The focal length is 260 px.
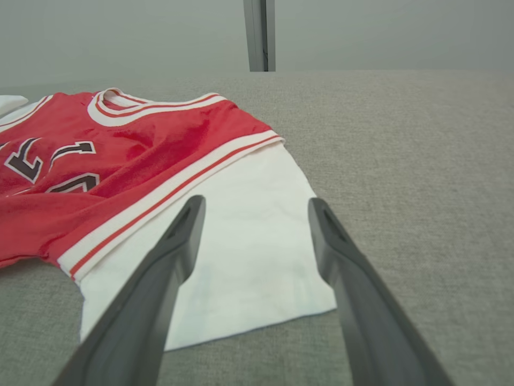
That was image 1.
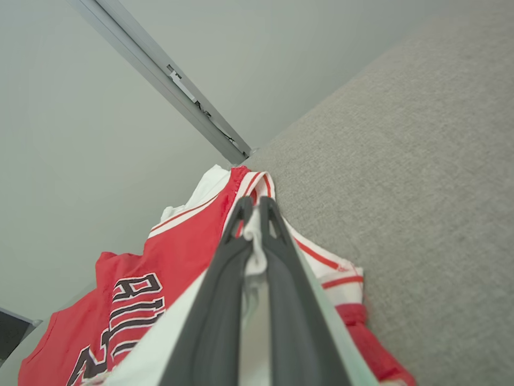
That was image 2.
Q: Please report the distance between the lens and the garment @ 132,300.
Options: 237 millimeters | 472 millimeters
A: 237 millimeters
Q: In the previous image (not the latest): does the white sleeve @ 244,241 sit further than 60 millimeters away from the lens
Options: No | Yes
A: Yes
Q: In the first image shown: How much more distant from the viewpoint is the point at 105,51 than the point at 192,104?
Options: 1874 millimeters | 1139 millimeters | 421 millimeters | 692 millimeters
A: 421 millimeters
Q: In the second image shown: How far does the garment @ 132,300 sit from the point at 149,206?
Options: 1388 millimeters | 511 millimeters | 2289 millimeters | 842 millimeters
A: 511 millimeters
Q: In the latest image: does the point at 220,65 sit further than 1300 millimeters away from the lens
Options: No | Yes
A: No
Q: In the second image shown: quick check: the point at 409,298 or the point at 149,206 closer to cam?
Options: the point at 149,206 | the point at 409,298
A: the point at 409,298
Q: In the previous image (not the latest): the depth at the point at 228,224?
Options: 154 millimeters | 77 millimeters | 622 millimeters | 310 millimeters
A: 154 millimeters
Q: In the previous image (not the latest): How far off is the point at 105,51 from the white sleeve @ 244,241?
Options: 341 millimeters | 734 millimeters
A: 734 millimeters
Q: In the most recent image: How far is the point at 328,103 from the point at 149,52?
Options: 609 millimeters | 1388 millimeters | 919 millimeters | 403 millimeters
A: 403 millimeters
